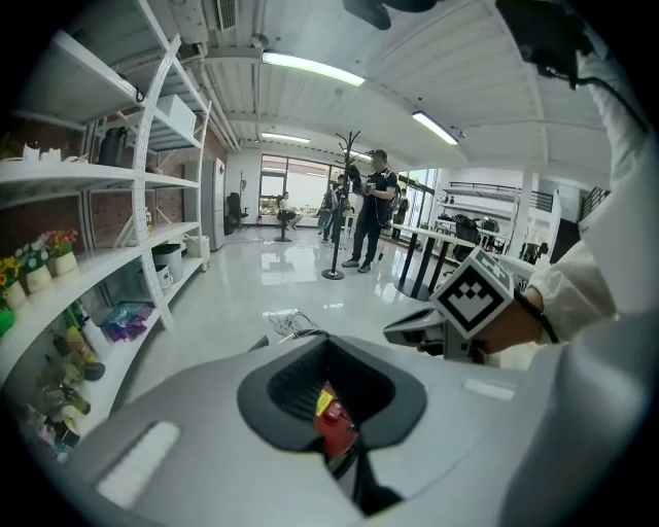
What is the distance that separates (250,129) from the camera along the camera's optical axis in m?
3.074

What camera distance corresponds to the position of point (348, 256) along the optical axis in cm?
280.4

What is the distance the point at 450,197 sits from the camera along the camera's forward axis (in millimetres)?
3212

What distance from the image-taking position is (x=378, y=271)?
7.506 ft

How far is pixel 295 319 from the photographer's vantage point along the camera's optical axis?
112.0 cm

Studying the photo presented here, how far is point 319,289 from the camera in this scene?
1587 mm

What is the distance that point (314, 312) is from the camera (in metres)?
1.237

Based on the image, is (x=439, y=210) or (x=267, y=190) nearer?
(x=439, y=210)

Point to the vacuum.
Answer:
[331,420]

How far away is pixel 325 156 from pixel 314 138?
105.0 cm

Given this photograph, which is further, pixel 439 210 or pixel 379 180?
pixel 439 210

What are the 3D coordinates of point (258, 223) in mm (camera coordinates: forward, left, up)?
(4801, 2260, 1340)

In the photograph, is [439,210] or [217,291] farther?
[439,210]

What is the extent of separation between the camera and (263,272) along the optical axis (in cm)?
181.9

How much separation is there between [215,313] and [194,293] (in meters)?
0.424

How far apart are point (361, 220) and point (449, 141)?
242.4cm

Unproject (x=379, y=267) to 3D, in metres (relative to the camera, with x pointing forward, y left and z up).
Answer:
(2.491, -0.839, -0.039)

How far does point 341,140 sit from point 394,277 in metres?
3.647
